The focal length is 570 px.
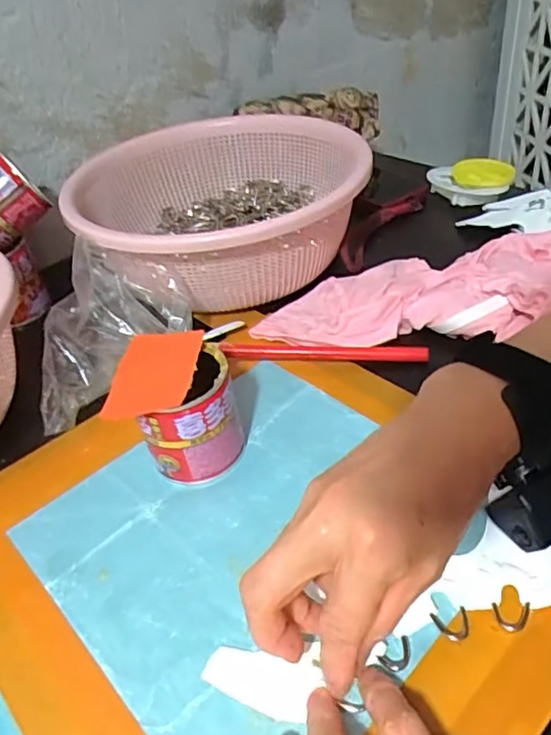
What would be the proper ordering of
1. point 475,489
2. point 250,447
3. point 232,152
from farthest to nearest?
point 232,152 → point 250,447 → point 475,489

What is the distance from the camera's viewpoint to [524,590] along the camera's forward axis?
29.0 cm

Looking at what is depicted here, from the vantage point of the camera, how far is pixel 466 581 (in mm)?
299

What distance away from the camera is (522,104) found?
0.902 m

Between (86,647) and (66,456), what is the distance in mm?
149

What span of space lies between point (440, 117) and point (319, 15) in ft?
1.351

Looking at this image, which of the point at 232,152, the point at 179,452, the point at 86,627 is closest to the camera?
the point at 86,627

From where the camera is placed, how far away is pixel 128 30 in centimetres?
60.7

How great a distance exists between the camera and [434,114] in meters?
1.076

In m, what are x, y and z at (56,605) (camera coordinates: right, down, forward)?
(-0.123, 0.135, 0.326)

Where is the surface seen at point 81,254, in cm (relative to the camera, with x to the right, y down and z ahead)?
(-15.1, -8.8, 45.0)

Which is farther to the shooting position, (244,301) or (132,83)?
(132,83)

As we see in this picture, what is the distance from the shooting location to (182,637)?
0.988ft

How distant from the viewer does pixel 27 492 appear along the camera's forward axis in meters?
0.396

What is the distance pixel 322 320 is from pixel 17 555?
0.940 feet

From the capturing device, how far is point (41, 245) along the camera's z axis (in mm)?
630

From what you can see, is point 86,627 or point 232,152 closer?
point 86,627

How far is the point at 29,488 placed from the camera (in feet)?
1.308

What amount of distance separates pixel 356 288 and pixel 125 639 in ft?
1.094

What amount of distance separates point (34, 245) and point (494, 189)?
505mm

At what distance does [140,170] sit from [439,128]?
28.75 inches

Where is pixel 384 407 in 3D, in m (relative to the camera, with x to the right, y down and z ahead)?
(0.079, 0.029, 0.411)

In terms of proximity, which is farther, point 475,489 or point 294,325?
point 294,325
